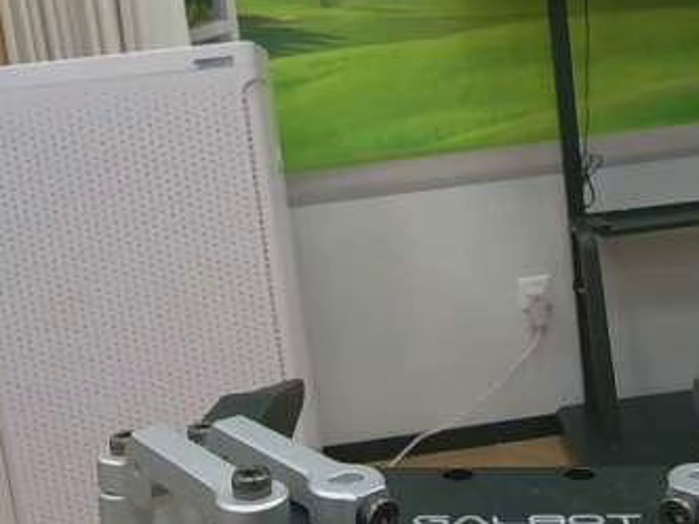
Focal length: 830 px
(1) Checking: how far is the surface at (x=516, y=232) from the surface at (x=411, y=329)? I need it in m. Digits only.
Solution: 0.37
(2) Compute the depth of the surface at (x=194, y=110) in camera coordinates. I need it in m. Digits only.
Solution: 1.54
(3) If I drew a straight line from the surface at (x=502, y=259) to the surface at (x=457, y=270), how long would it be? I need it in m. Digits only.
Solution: 0.12
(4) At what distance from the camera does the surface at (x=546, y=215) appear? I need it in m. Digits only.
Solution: 2.11
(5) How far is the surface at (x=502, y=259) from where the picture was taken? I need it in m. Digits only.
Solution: 2.13
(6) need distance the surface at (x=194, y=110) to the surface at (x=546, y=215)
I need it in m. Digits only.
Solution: 0.98
